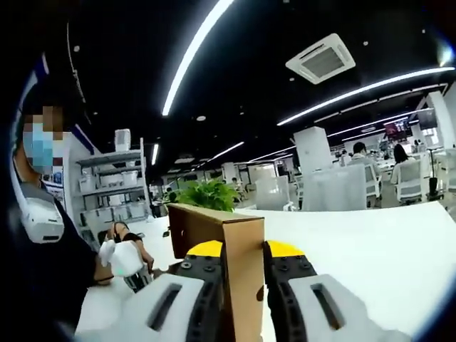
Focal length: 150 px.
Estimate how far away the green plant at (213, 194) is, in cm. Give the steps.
Real span ≈ 26.5 cm
Edge pixels: (185, 189), (233, 198)
Apparent span = √((233 − 185)² + (198 − 189)²) = 49 px
Distance from the camera = focal length × real span / apparent span = 150 × 26.5 / 49 = 81.1 cm
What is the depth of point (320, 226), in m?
0.600
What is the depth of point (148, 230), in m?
1.012
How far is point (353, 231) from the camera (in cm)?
42.6
